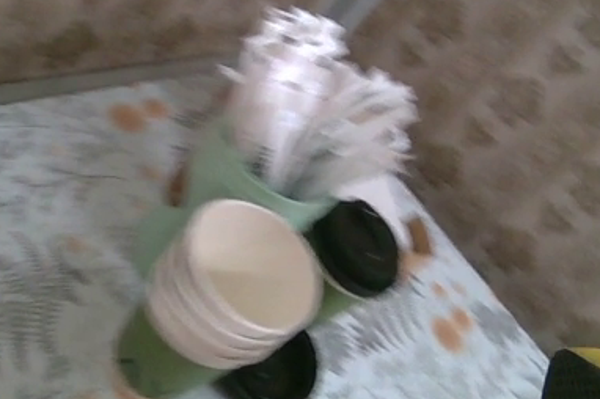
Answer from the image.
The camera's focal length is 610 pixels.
If this photo were rotated 180 degrees, which would then sit nearer the bottom edge, the black lid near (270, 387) or the taller mint-green cup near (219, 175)?
1: the black lid
2: the taller mint-green cup
2
Which side of the photo, bottom or top, should a crop start from so that the black lid disappears before the taller mint-green cup?
1: top
2: bottom
2
